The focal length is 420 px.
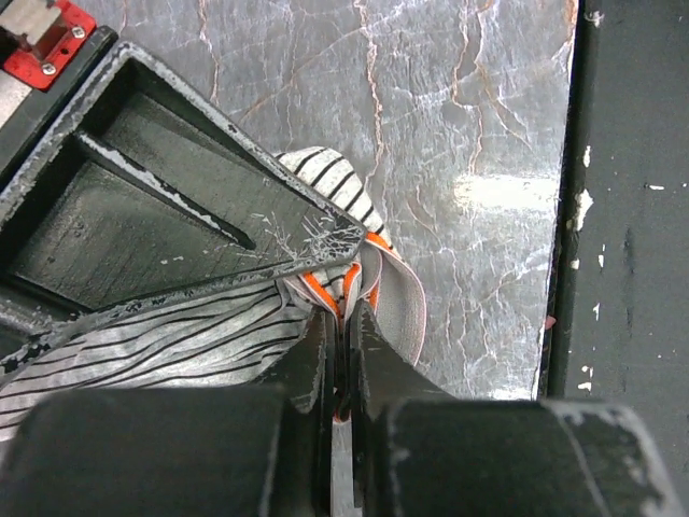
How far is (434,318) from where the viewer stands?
0.503ft

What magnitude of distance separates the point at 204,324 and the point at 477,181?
11.7 centimetres

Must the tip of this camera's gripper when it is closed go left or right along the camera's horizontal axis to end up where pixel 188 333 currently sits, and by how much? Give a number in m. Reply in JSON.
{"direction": "left", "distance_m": 0.063}

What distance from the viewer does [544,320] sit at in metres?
0.14

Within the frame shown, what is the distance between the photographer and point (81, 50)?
8.8cm

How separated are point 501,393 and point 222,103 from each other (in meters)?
0.16

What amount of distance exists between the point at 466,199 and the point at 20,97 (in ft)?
0.42

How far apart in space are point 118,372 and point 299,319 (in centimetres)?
8.1

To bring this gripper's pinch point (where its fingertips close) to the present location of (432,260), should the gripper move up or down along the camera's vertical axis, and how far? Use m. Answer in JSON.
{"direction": "up", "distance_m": 0.019}

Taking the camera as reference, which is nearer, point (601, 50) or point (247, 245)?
point (247, 245)

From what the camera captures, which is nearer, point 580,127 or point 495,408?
point 495,408

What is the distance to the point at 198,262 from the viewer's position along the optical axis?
0.11 m

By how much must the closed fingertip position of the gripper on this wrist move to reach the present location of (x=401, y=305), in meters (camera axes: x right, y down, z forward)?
(0.020, -0.002, 0.006)

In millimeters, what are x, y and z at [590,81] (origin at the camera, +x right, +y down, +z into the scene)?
(80, -60, 140)

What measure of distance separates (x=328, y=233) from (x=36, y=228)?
72mm

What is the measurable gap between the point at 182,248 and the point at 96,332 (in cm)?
8.9

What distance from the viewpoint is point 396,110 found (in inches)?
6.16

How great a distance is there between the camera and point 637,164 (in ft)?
0.45

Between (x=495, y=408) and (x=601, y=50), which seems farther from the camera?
(x=601, y=50)

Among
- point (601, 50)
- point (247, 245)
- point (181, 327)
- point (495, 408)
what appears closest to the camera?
point (495, 408)

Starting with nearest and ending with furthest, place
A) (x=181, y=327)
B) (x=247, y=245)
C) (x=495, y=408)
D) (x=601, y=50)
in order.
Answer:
(x=495, y=408) → (x=247, y=245) → (x=601, y=50) → (x=181, y=327)

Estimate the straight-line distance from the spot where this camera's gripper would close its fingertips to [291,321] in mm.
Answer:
22

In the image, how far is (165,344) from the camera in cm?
17.0

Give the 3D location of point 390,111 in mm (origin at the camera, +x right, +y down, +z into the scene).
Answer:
(15, -56, 157)

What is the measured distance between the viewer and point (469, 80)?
150 millimetres

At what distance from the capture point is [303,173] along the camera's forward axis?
0.14m

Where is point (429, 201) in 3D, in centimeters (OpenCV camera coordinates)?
(2.9, -2.1, 15.4)
